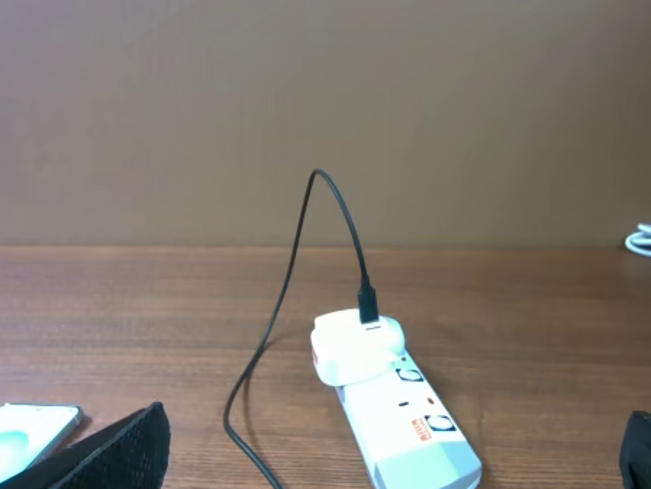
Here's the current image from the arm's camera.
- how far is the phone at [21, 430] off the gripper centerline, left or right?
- 0.266 m to the left.
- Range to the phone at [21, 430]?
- About 0.329 m.
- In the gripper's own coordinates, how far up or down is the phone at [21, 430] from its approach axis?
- 0.175 m down.
